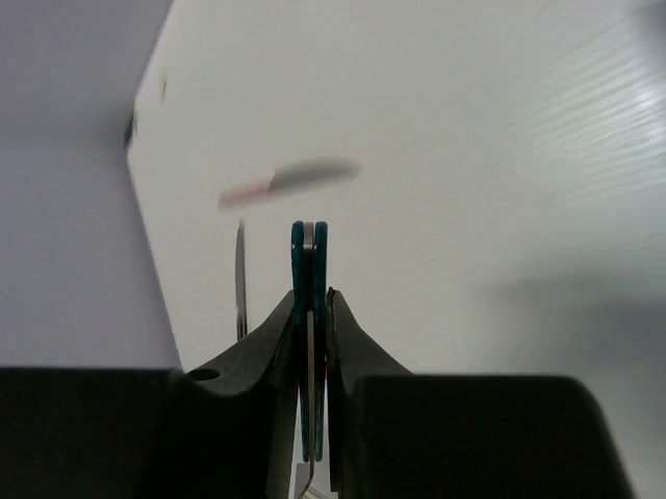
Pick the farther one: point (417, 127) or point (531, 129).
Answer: From the camera's viewpoint, the farther of point (417, 127) and point (531, 129) is point (417, 127).
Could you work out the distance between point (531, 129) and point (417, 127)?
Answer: The distance from point (531, 129) to point (417, 127) is 71 millimetres.
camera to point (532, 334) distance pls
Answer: The depth of point (532, 334) is 220 millimetres.
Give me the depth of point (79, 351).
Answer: Seen from the camera, point (79, 351) lies at a depth of 700 millimetres.
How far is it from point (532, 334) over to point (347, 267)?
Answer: The vector from point (532, 334) to point (347, 267) has a length of 149 millimetres.
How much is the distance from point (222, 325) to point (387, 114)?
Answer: The actual distance between point (222, 325) and point (387, 114) is close to 387 millimetres.
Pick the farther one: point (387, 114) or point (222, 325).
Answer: Between point (387, 114) and point (222, 325), the one lying at greater depth is point (222, 325).
